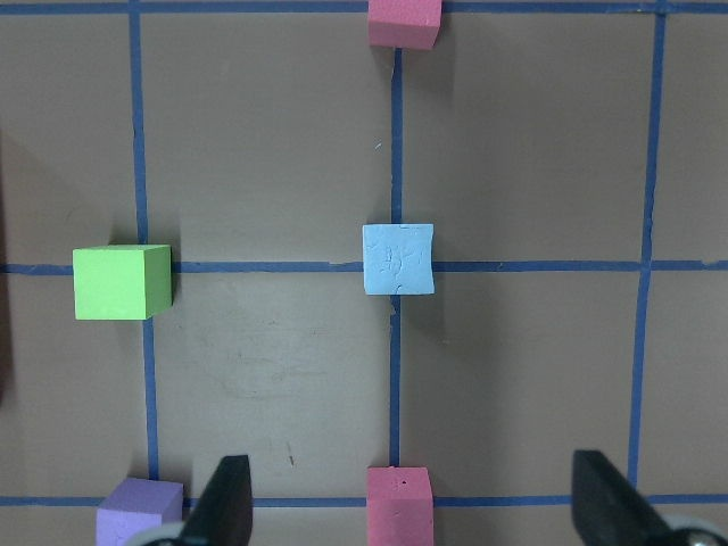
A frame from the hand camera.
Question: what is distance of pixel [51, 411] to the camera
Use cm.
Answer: 52.2 centimetres

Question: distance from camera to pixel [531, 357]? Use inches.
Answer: 20.4 inches

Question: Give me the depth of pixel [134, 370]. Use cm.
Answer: 51.8 centimetres

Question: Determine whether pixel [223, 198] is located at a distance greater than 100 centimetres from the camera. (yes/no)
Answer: No

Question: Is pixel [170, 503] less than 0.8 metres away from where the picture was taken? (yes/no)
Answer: Yes

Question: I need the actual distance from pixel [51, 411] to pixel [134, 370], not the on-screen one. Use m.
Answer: 0.094 metres

